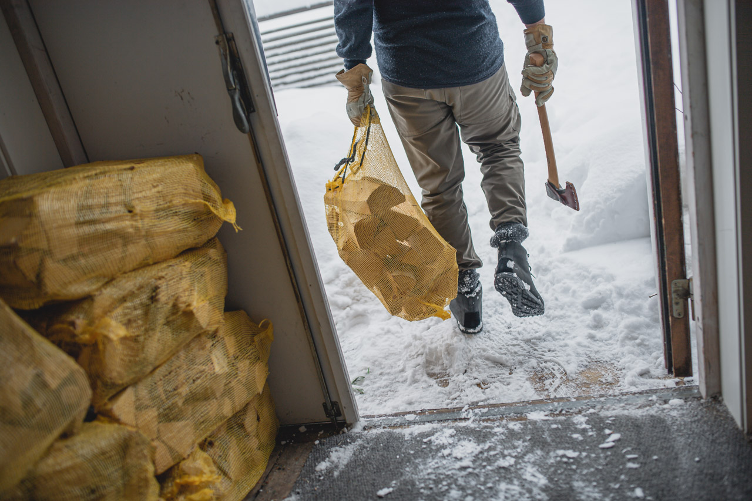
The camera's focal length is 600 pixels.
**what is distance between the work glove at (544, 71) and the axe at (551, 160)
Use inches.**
11.5 in.

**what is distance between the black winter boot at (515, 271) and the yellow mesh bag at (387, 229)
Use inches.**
18.4 in.

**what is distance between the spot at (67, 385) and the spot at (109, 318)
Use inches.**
6.0 in.

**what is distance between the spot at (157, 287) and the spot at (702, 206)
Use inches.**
49.3 in.

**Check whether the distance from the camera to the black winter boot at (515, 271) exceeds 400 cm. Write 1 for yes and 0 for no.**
0

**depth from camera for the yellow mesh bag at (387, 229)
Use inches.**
66.2 in.

